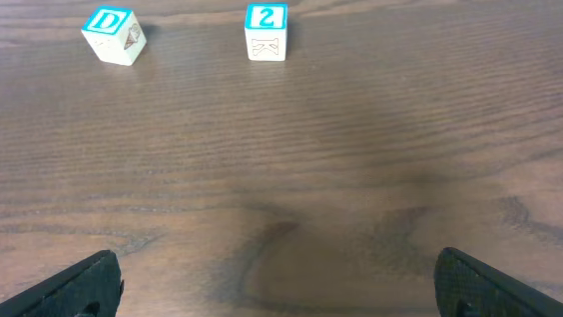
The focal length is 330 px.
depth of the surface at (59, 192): 204 millimeters
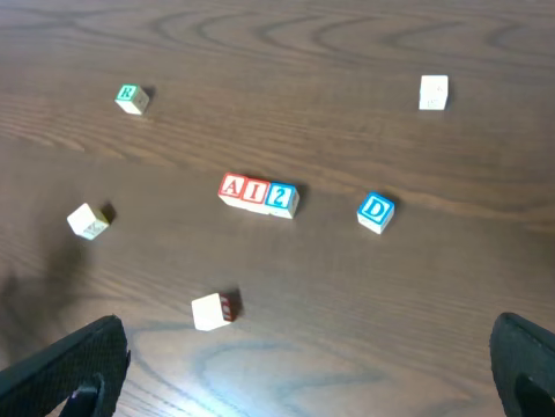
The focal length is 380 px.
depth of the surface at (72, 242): 520 millimeters
